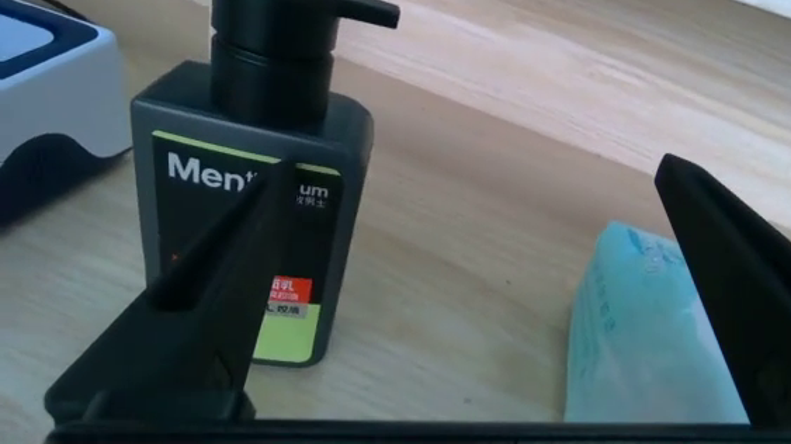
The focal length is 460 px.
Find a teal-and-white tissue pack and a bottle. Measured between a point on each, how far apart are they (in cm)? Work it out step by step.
Teal-and-white tissue pack: pixel (644, 318), depth ≈ 17.1 cm
Bottle: pixel (239, 113), depth ≈ 12.6 cm
Gap across the image ≈ 14.9 cm
Depth gap = 17.1 − 12.6 = 4.5 cm
Distance = √(gap across the image² + depth gap²) = √(14.9² + 4.5²) = 15.6 cm
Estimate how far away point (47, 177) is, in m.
0.202
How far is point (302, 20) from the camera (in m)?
0.116
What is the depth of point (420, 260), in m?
0.255
